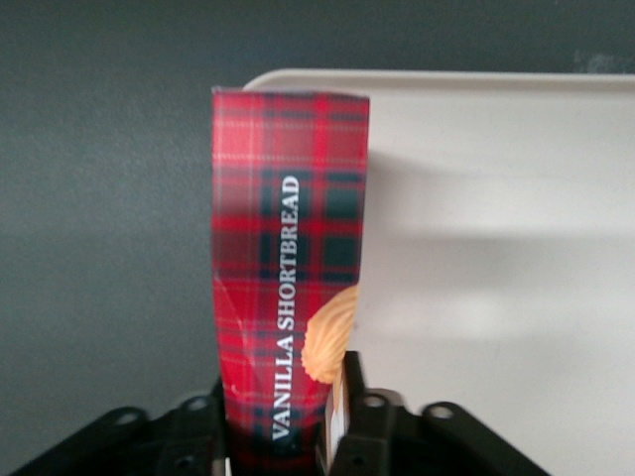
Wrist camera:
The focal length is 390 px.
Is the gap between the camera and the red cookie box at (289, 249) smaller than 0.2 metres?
yes
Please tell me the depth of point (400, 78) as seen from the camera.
0.192 metres
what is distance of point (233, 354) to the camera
0.103 metres
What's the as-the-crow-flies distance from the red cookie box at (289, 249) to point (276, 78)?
0.123 metres
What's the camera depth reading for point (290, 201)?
0.101 metres
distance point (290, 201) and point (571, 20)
0.194 metres
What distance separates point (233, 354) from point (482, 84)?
0.178 metres
